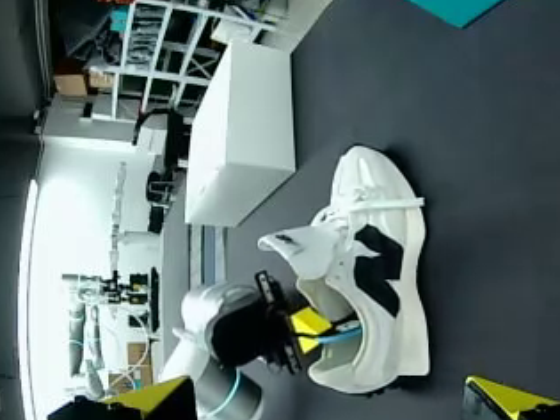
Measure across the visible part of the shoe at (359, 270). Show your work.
True size ≈ 21.0 cm
Edges: (331, 199), (400, 374)
Size in the image = √((400 - 331)² + (374 - 199)²) = 188 px
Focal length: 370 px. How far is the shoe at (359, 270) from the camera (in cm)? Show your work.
Distance = focal length · true size / size in the image = 370 · 21.0 / 188 = 41.3 cm
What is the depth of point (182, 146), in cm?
350.5
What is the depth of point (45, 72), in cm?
347.6
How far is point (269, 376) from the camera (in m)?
0.762
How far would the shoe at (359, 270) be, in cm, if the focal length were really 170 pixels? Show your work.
Distance = focal length · true size / size in the image = 170 · 21.0 / 188 = 19.0 cm
